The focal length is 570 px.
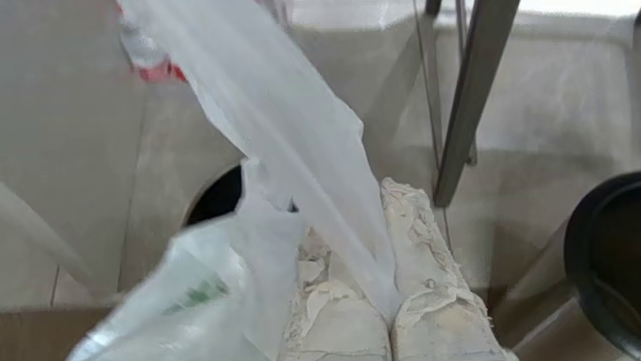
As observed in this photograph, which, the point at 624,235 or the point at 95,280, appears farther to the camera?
the point at 95,280

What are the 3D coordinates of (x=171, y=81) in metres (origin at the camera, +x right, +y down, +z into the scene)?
(-0.272, -0.175, 1.054)

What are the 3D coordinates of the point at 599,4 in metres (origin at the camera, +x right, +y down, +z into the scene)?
(0.540, -0.338, 1.135)

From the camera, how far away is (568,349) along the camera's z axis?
0.563m

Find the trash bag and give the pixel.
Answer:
[171,353]

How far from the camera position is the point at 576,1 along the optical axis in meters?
1.142

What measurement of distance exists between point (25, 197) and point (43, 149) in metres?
0.075

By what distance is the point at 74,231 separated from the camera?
29.00 inches

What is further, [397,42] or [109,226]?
[397,42]

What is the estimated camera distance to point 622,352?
485mm

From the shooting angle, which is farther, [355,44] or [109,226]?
[355,44]

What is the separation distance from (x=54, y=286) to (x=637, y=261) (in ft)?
2.689

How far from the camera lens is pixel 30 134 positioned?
0.650m

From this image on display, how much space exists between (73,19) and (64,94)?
0.374ft

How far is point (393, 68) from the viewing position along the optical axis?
107.0 centimetres

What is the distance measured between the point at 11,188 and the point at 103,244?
0.769 ft

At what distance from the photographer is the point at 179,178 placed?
37.91 inches

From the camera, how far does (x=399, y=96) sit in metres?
1.034
